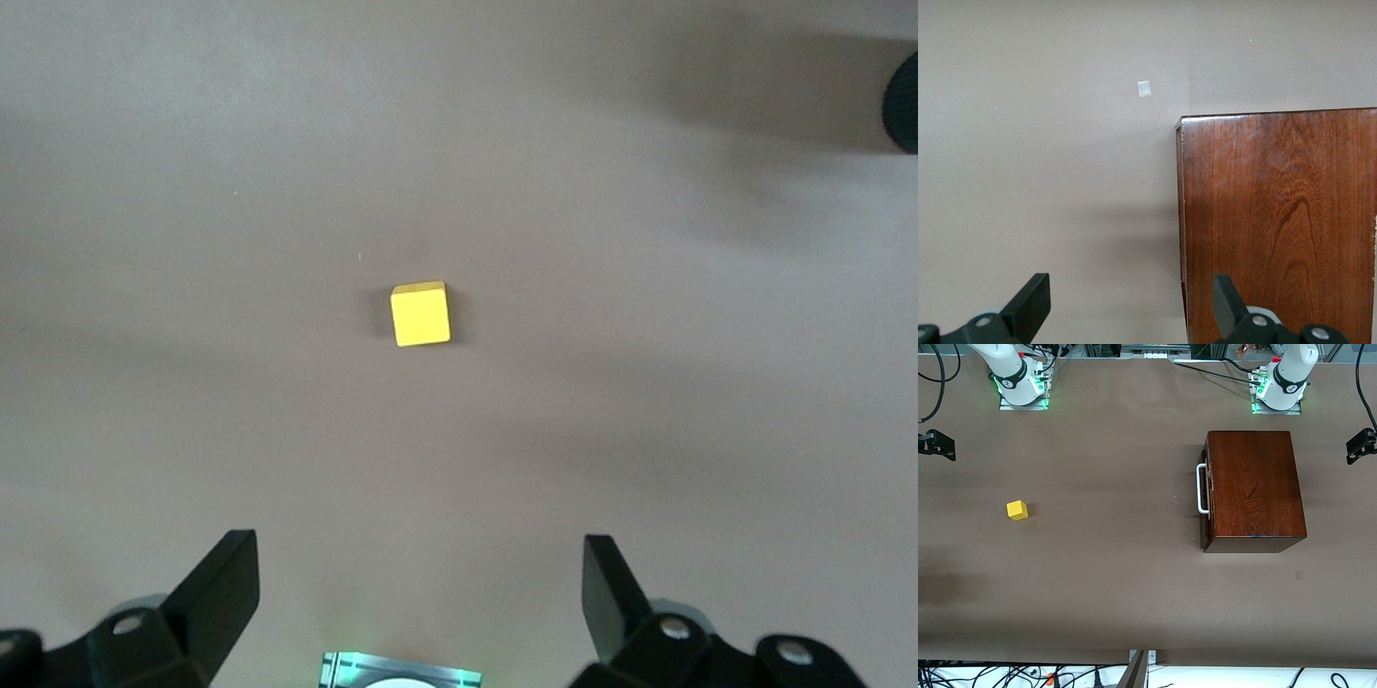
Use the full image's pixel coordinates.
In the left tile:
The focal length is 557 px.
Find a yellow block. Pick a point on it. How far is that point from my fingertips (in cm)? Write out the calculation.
Where the fingertips would meet: at (426, 548), depth ≈ 16.4 cm
Yellow block: at (419, 314), depth ≈ 50.6 cm
Ahead = object depth − fingertip depth = 50.6 − 16.4 = 34.2 cm
Right of the fingertips ≈ -2.8 cm
Down from the fingertips ≈ -8.9 cm
Distance = √(ahead² + right² + down²) = √(34.2² + (-2.8)² + (-8.9)²) = 35.4 cm
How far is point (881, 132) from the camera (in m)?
0.51
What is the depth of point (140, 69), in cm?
49.8
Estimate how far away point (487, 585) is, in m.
0.65
